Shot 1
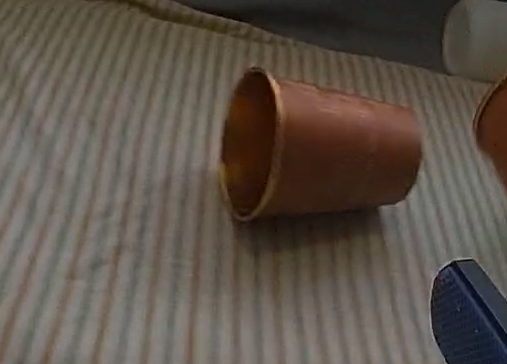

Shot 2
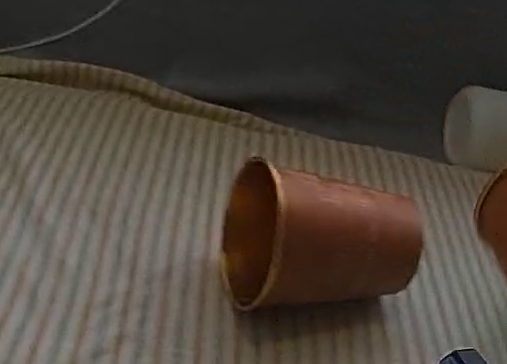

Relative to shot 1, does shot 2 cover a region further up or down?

up

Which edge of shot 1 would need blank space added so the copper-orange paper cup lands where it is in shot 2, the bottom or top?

top

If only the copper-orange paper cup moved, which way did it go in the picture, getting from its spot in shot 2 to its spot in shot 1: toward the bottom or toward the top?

toward the top

